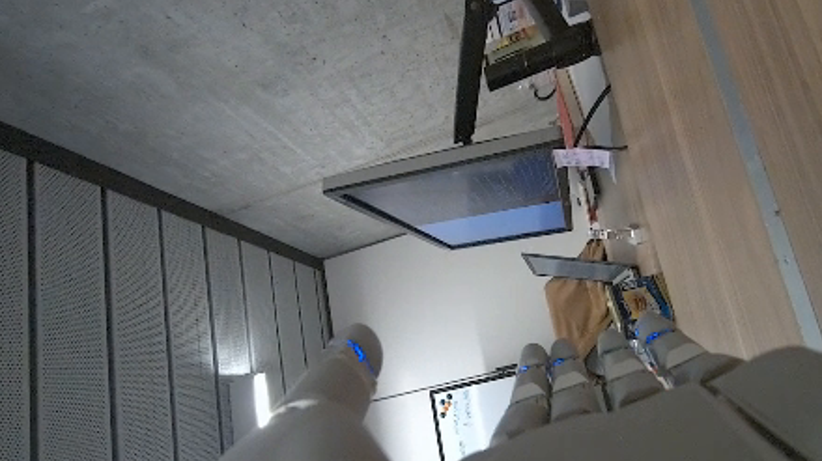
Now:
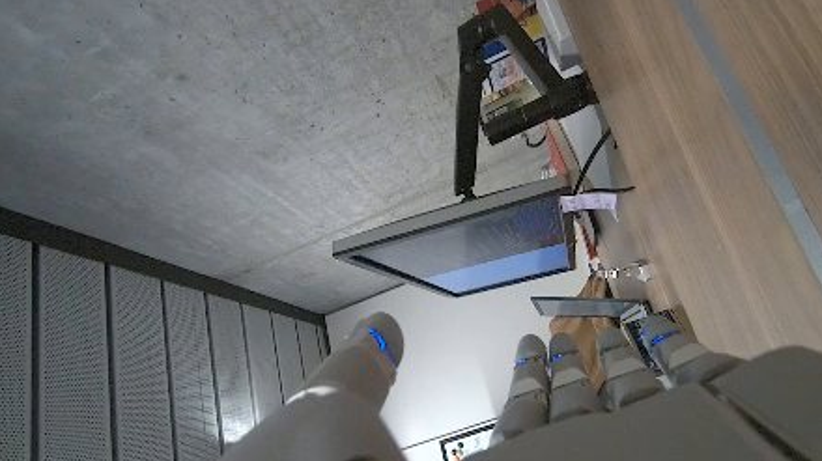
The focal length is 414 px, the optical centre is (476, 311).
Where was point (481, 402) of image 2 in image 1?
[473, 358]
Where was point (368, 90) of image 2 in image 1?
[374, 24]
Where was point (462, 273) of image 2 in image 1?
[456, 224]
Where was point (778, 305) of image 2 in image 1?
[736, 266]
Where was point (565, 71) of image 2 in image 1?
[572, 18]
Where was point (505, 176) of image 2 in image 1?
[511, 129]
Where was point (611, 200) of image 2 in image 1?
[605, 158]
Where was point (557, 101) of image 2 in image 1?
[560, 49]
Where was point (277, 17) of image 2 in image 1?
out of view
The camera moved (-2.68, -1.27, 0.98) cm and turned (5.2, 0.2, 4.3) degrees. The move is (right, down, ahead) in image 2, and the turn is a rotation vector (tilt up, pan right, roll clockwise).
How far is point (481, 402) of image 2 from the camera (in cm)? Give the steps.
In image 1: (473, 358)
Lens distortion: small
Without the rotation = (473, 358) rotated by (-5.2, -0.2, -4.3) degrees = (477, 397)
Parallax in y = 397 - 402 = -5 px, too small to triangulate
Estimated depth: about 229.6 cm
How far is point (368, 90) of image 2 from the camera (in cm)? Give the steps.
In image 1: (374, 24)
Lens distortion: small, but non-square pixels can throw off triangulation
Estimated depth: about 120.5 cm
